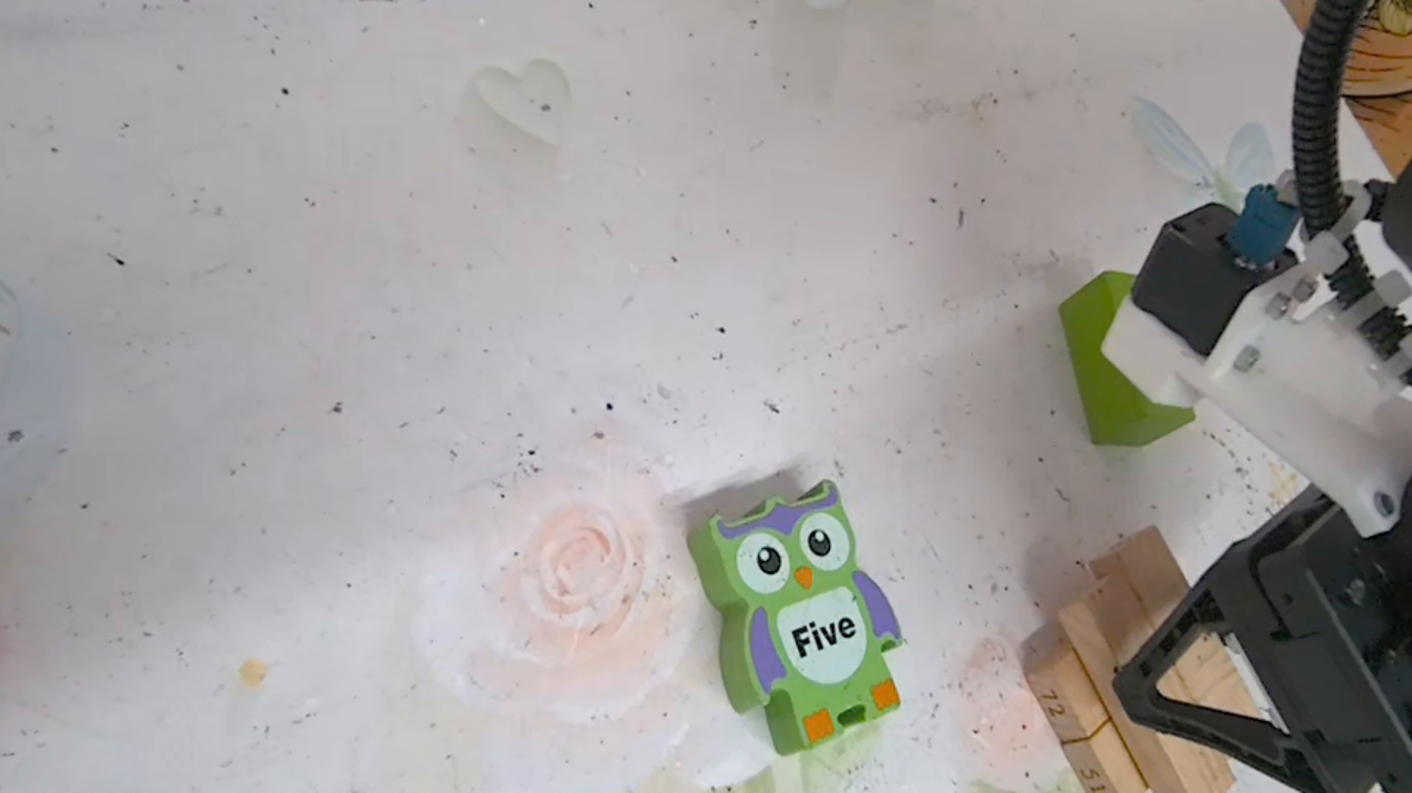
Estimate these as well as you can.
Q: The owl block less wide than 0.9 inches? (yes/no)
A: no
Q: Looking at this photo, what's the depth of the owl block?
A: About 11.8 inches.
